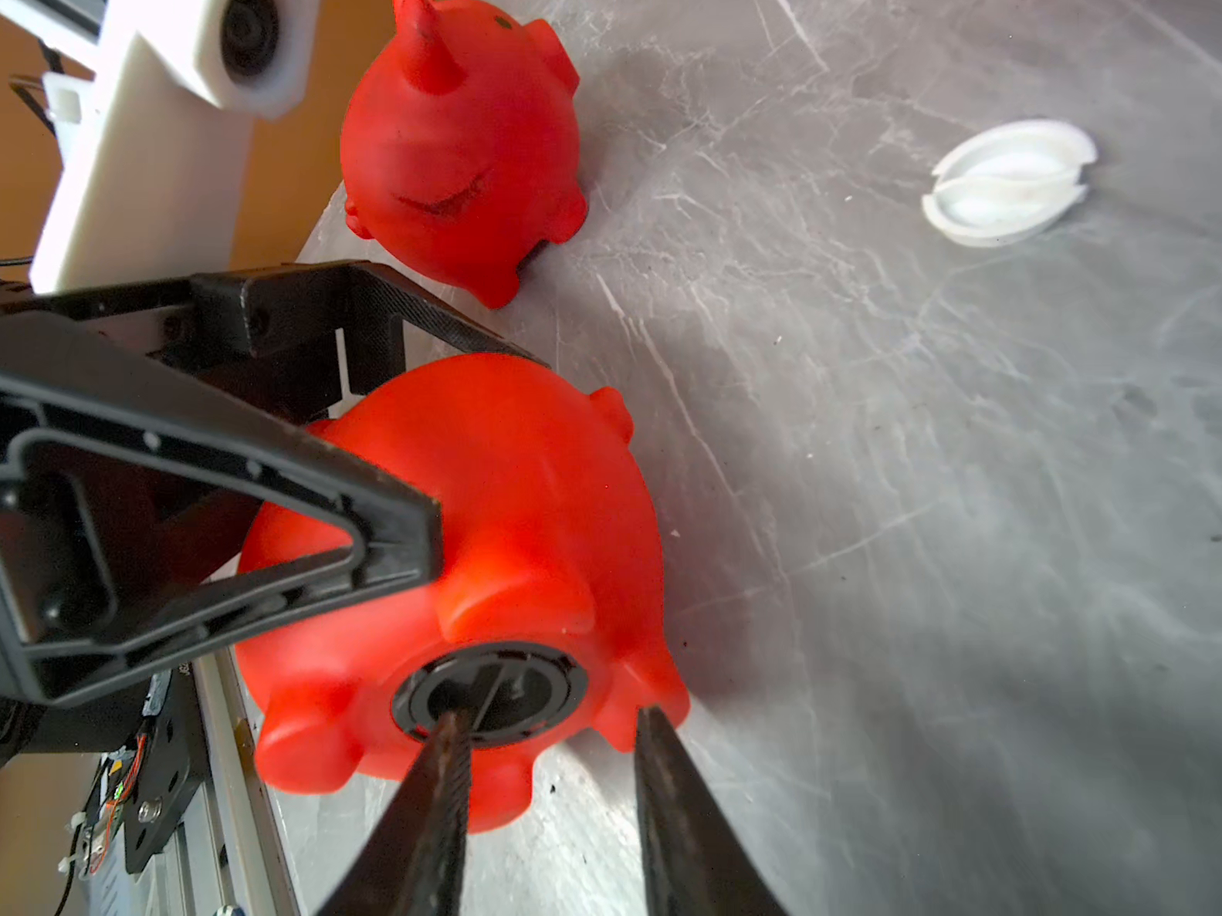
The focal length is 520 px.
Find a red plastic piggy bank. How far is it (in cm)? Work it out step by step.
Location: (462, 126)
Edges: (352, 99), (579, 189)
Apparent size = √((579 − 352)² + (189 − 99)²) = 244 px
True size ≈ 10.5 cm
Depth = focal length × true size ÷ apparent size = 520 × 10.5 ÷ 244 = 22.4 cm
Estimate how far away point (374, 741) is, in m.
0.114
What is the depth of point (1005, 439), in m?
0.128
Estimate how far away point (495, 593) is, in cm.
9.1
